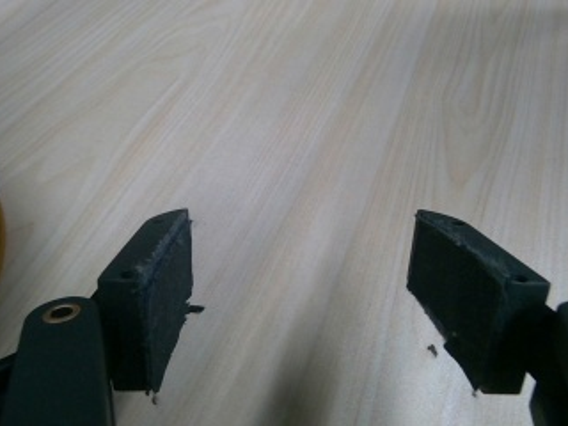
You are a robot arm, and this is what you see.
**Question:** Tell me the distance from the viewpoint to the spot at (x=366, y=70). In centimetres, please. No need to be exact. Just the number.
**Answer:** 23

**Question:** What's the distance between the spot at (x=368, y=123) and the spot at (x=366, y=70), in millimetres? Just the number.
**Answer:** 45

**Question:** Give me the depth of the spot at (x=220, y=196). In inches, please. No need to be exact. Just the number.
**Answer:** 7

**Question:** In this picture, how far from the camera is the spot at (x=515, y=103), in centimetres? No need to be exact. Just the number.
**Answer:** 22

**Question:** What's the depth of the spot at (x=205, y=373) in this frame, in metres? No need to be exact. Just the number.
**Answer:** 0.14

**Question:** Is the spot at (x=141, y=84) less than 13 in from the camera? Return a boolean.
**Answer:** True

